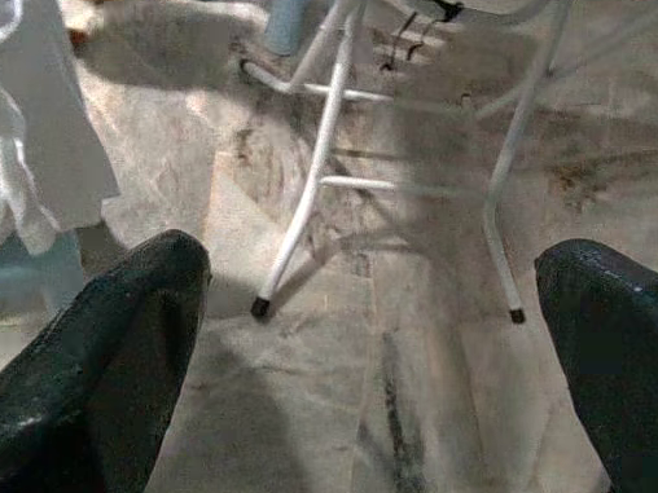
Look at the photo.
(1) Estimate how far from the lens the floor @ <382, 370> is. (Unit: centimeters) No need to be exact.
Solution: That's 89 cm.
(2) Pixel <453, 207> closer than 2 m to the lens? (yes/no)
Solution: Yes
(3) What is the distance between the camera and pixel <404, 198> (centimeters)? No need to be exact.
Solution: 107 cm from the camera.
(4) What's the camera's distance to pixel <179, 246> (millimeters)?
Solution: The camera is 90 mm from pixel <179, 246>.
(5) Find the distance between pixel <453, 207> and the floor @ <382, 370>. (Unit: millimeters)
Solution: Roughly 397 mm.
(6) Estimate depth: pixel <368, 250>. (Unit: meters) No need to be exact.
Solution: 0.99 m.
